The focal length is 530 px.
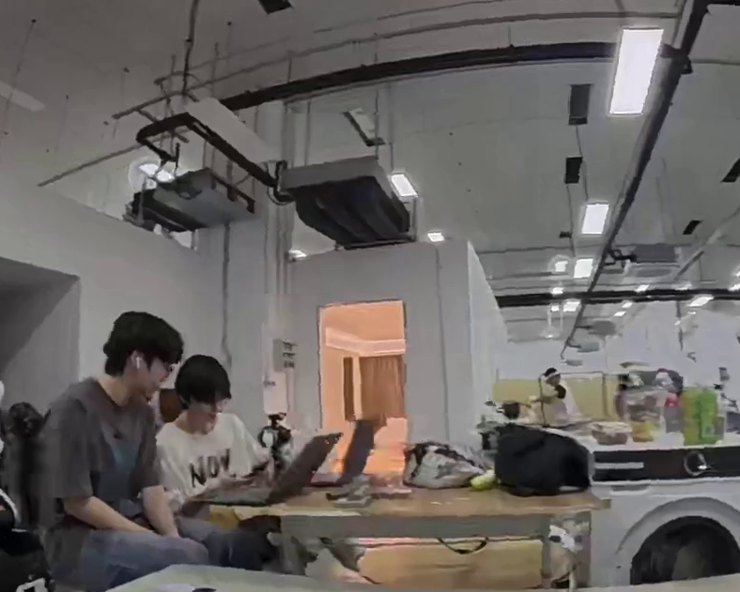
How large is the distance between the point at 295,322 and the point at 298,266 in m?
0.738

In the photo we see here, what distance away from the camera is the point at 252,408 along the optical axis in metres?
6.220

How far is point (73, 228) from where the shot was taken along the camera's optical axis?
15.919 ft

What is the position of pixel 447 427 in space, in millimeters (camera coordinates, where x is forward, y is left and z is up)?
(6212, -926, -1564)

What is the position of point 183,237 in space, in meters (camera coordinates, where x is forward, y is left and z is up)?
(6.801, 2.421, 0.824)

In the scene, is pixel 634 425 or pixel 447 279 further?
pixel 447 279

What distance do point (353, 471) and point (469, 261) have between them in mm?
5481

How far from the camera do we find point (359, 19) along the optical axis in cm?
556.1

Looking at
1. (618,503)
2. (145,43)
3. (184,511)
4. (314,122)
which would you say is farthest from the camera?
(314,122)

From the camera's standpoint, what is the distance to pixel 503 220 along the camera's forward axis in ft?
30.034

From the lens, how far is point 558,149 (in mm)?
8018

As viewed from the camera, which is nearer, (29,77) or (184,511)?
(184,511)

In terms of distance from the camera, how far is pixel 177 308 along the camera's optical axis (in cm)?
603.2

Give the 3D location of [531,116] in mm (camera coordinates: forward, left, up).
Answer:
(7297, -2222, 2654)

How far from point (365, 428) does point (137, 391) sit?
755 mm

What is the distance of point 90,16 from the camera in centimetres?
499.2

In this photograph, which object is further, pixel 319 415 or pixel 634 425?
pixel 319 415

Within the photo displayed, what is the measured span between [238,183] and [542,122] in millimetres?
4283

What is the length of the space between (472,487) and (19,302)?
531.9 centimetres

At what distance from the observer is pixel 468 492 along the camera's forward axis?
1345mm

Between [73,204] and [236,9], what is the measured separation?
2.652 m

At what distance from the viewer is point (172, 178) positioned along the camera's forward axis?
576.5 centimetres

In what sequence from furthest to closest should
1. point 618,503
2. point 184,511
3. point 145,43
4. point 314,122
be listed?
point 314,122 > point 145,43 > point 184,511 > point 618,503
